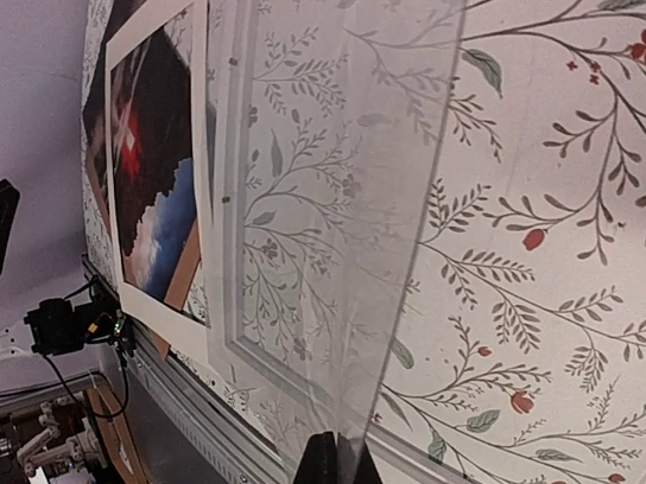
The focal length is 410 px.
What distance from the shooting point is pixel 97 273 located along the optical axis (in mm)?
673

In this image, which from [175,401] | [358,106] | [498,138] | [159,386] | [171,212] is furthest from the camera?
[159,386]

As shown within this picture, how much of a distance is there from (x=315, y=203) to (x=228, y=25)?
0.539ft

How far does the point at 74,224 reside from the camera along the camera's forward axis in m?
0.728

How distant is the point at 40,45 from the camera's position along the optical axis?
1.908 ft

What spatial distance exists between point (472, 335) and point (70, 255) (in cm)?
81.8

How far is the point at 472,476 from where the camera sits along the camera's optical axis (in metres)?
0.192

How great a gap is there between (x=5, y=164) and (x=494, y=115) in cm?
81.2

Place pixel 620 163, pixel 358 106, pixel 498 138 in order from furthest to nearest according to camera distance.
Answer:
pixel 358 106 → pixel 498 138 → pixel 620 163

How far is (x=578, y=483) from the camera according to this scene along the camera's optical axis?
148 mm

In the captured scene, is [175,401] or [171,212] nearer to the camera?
[171,212]

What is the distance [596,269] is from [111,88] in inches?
22.96

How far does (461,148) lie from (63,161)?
0.779m

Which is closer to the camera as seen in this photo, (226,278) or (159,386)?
(226,278)

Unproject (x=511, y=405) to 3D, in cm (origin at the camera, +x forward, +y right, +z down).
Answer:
(17.2, 9.2, 8.0)

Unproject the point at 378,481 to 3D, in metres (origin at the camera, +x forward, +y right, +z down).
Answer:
(0.070, 0.011, 0.047)

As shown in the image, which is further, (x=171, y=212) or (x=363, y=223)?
(x=171, y=212)

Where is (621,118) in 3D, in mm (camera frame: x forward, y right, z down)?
(120, 114, -48)

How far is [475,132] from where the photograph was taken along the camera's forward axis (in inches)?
6.54

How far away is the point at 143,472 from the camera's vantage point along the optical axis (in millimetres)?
814

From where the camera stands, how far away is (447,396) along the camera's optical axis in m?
0.199

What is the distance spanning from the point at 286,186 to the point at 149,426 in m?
0.602

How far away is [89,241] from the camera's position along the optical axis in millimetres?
690
